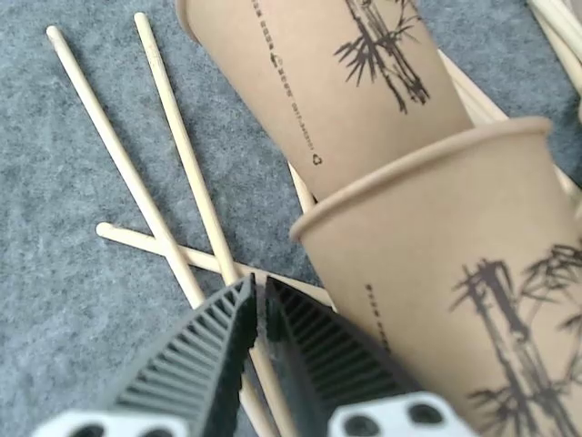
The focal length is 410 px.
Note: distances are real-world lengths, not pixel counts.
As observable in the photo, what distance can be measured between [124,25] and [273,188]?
98 millimetres

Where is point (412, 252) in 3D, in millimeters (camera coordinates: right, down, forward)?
(26, 7, 87)

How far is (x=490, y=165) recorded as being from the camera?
0.084 metres

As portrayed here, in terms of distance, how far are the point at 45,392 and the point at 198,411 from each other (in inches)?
3.73

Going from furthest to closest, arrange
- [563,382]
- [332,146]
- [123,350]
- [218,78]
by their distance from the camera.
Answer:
[218,78]
[123,350]
[332,146]
[563,382]

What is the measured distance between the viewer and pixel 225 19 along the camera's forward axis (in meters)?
0.121

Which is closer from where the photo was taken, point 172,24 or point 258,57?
point 258,57

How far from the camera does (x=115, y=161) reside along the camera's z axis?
15.7 centimetres

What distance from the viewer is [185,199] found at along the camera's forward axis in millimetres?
158

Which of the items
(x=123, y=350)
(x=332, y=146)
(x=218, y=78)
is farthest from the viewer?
(x=218, y=78)

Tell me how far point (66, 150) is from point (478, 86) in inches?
6.67

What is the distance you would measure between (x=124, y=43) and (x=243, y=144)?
0.070 metres

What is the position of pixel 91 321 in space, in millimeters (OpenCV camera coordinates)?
(-70, 36, 146)

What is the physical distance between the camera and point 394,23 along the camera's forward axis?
0.111m

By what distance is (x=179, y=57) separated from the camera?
17.4cm

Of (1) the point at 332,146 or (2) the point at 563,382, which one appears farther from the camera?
(1) the point at 332,146

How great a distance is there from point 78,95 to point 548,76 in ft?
0.643

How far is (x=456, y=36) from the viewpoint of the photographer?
17.9 centimetres

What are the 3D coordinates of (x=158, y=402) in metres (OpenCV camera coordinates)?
(-0.025, 0.035, 0.079)

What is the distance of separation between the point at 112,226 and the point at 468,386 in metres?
0.129

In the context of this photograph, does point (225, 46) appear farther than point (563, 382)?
Yes

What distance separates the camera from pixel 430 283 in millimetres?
86

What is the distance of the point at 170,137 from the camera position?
0.165 metres
